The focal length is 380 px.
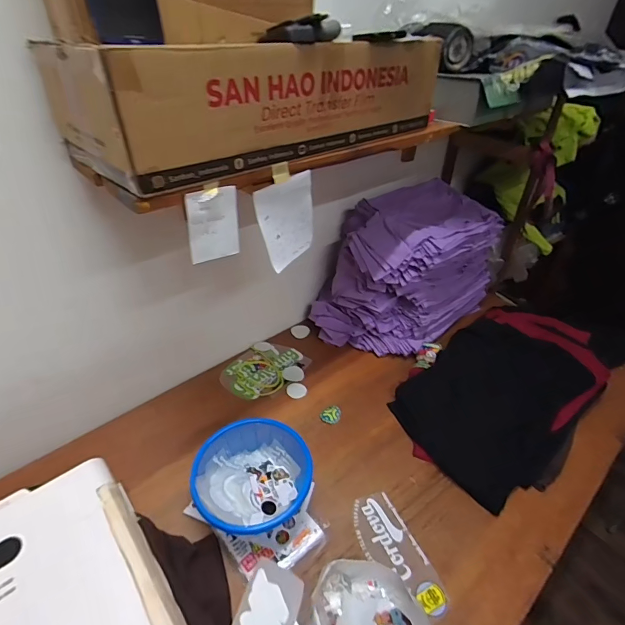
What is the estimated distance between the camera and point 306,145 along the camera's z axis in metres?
0.611

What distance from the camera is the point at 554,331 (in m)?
1.127

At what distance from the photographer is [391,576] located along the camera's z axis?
0.710 m

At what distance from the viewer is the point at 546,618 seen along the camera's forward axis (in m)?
1.352

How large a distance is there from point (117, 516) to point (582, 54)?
4.175 ft

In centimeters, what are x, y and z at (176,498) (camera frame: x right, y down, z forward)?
(-29.7, 40.6, 83.6)

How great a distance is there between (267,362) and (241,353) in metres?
0.093

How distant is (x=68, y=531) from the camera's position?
621 mm

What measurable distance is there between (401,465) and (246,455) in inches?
14.71

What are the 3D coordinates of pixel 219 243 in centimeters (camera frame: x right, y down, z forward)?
(-14.2, -10.6, 58.6)

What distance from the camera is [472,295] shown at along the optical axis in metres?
1.330

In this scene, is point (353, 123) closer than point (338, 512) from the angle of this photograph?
Yes

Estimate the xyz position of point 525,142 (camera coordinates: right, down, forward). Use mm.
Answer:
(679, -542, 1225)

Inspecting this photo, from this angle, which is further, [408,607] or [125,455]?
[125,455]

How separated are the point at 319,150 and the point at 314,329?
2.364 ft

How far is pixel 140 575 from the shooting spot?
581 mm

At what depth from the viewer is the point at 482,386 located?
124.2 cm

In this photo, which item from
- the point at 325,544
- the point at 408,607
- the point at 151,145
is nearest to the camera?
the point at 151,145

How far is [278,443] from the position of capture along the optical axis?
0.878 m

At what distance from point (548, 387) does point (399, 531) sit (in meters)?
0.599

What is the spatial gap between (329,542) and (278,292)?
2.379 feet

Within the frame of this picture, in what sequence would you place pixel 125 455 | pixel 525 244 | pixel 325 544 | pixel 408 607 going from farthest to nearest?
pixel 525 244 > pixel 125 455 > pixel 325 544 > pixel 408 607

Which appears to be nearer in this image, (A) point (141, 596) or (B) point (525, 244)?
(A) point (141, 596)
